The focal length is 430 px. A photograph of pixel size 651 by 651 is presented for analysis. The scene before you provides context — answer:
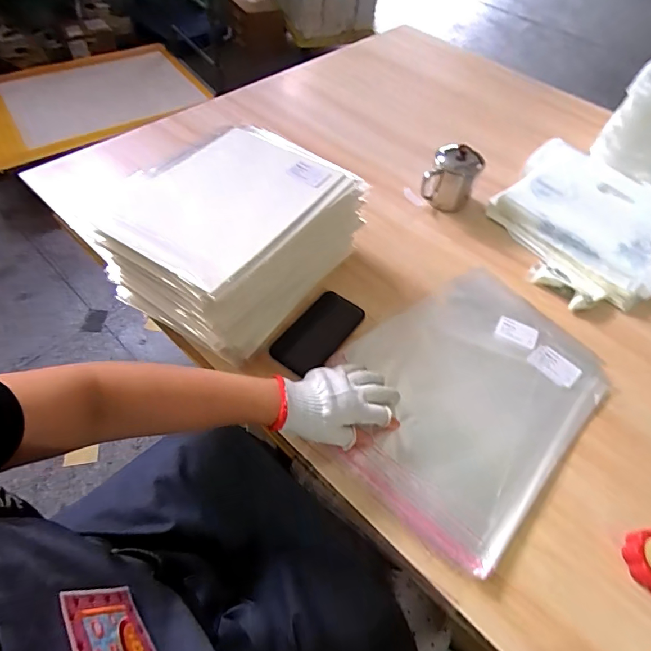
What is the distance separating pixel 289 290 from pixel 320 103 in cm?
75.9

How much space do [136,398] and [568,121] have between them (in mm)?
1162

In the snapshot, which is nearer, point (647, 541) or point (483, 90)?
point (647, 541)

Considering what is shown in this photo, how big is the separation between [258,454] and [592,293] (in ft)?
1.942

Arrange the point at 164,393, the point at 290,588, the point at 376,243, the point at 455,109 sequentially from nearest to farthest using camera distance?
the point at 164,393
the point at 290,588
the point at 376,243
the point at 455,109

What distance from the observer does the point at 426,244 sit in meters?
0.782

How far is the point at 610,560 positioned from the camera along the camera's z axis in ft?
1.612

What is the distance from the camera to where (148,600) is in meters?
0.342

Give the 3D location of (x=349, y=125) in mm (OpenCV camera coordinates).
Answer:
(64, -528, 1139)

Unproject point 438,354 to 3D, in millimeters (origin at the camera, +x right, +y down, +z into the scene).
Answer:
(164, 42, 628)

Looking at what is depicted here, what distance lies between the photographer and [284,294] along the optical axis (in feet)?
1.985

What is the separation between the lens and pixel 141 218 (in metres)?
0.559

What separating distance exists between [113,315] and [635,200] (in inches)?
62.58

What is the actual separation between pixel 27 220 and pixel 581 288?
6.526 feet

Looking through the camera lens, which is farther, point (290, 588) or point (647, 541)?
point (290, 588)

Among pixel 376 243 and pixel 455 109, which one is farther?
pixel 455 109

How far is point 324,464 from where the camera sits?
536mm

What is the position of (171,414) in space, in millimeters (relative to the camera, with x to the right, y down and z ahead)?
(-156, 90, 437)

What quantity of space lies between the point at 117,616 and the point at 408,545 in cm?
30.7

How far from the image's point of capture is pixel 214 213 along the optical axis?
57.3 cm

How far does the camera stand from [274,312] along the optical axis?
604mm

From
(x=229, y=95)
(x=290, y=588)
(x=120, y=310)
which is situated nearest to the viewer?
(x=290, y=588)

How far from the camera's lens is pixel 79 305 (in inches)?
63.19
